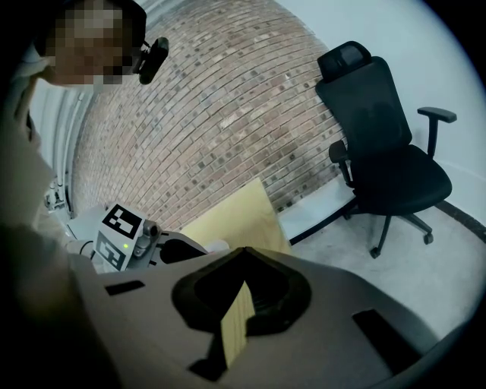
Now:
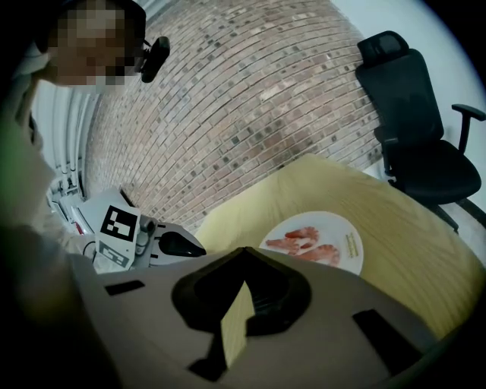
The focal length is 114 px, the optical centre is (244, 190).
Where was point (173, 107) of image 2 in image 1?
[148, 135]
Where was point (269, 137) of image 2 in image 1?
[230, 161]
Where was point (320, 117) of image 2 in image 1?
[277, 138]
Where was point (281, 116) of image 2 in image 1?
[240, 142]
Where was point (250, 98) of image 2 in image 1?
[211, 127]
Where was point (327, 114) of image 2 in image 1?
[284, 135]
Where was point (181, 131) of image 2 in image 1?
[156, 157]
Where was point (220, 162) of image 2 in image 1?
[190, 185]
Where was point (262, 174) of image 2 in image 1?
[227, 193]
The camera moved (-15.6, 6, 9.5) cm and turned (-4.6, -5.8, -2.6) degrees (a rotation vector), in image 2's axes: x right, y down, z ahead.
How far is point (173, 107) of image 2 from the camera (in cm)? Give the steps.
Match in image 1: (148, 135)
Lens distortion: too large to triangulate
Estimated depth ≈ 59.7 cm
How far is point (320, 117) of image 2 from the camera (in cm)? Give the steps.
Match in image 1: (277, 138)
Lens distortion: too large to triangulate
Estimated depth ≈ 53.8 cm
